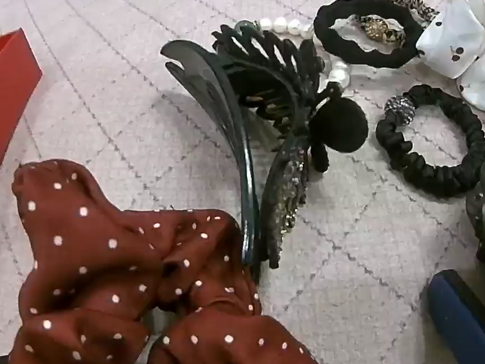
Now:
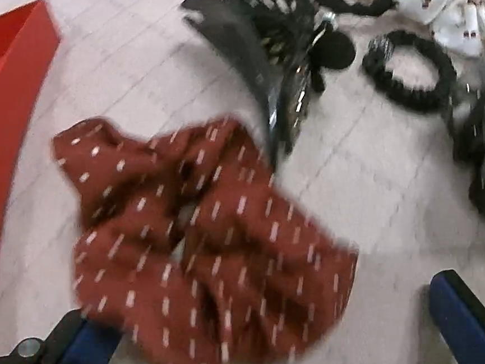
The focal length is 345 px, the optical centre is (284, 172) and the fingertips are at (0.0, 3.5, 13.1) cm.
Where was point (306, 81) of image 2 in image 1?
[303, 163]
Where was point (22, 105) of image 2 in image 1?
out of view
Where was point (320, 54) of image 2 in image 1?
[323, 127]
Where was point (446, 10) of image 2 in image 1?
[479, 62]
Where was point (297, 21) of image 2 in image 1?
[296, 82]
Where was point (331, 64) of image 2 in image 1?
[335, 146]
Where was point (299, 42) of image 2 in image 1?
[296, 116]
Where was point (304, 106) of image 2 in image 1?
[300, 193]
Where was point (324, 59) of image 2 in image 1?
[328, 137]
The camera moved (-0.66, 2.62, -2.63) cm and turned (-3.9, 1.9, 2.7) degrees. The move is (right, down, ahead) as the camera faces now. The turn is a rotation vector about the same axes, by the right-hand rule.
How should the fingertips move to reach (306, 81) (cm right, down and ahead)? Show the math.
Same point in image 1: (303, 163)
Lens distortion: small
Without the rotation = (303, 163) rotated by (3.9, -1.9, -2.7) degrees = (291, 139)
Parallax in y = 139 - 81 = 58 px
Pixels from centre = 139 - 172 = -33 px
Depth = (focal length * move down - pixels from centre * move ahead) / parallax = (345 * 2.62 - (-33) * (-2.63)) / 58 = (903.9 - 86.79) / 58 = 817.11 / 58 = 14.1 cm
Right of the camera = (x - centre x) * depth / focal length = (306 - 284) * 14.1 / 345 = 0.9 cm
Down from the camera = (y - centre y) * depth / focal length = (81 - 172) * 14.1 / 345 = -3.7 cm
From the fingertips = (right, down, depth) - fingertips = (0.9, -3.7, 14.1) - (0.0, 3.5, 13.1) = (0.9, -7.2, 1.0) cm
Would the fingertips close on that exact spot? no
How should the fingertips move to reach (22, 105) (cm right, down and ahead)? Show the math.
Same point in image 1: out of view, so can't triangulate
Depth by eye: about 14.4 cm
Right of the camera: about -14.1 cm
Down from the camera: about -3.6 cm
From the fingertips = (right, down, depth) - fingertips = (-14.1, -3.6, 14.4) - (0.0, 3.5, 13.1) = (-14.1, -7.1, 1.3) cm
Would the fingertips close on that exact spot? no
